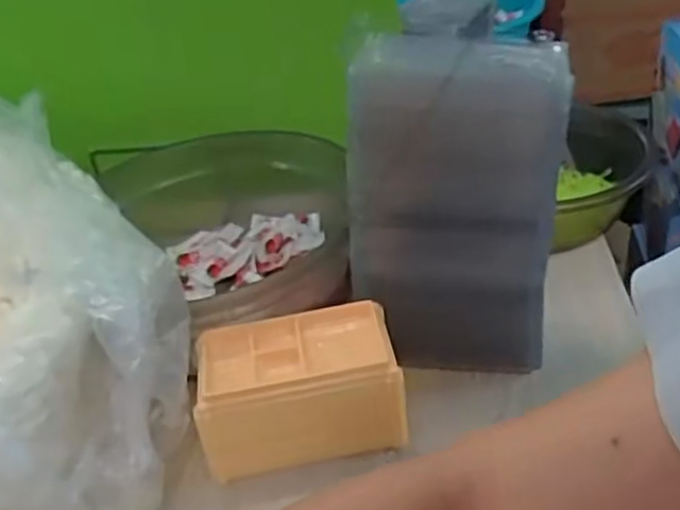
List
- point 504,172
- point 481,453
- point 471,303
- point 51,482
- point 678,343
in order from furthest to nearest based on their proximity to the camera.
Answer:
point 471,303, point 504,172, point 51,482, point 481,453, point 678,343

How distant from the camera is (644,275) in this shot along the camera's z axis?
12.07 inches

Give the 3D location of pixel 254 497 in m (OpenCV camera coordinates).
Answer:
(-0.060, 0.171, 0.528)

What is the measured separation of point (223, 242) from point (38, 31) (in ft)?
0.877

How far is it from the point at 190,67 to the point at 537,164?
0.324m

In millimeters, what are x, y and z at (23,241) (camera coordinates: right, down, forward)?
(-253, -11, 600)

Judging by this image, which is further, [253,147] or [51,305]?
[253,147]

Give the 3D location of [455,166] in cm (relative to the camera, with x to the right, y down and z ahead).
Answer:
(7.8, -6.0, 50.0)

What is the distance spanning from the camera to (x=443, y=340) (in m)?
0.576

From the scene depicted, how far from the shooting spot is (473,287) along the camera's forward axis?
21.54 inches

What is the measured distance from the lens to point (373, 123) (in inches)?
19.36

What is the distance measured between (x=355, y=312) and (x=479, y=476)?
241 millimetres

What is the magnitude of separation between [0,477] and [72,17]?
37.4cm

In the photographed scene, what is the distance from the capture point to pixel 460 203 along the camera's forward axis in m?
0.515

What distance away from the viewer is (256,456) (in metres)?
0.527

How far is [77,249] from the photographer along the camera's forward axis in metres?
0.538

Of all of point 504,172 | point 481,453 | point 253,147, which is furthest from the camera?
point 253,147

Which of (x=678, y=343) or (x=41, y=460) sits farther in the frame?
(x=41, y=460)

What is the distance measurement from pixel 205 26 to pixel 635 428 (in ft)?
1.437

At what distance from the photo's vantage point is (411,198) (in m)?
0.522

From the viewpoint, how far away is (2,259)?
2.000ft

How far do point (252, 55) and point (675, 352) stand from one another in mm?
435

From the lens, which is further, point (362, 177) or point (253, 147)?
point (253, 147)
